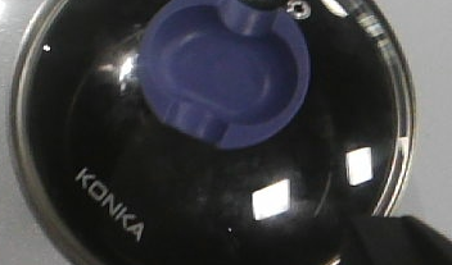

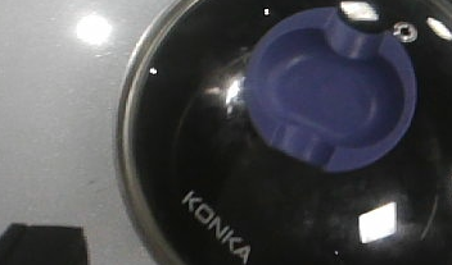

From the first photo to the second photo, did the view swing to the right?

no

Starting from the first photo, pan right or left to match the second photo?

left

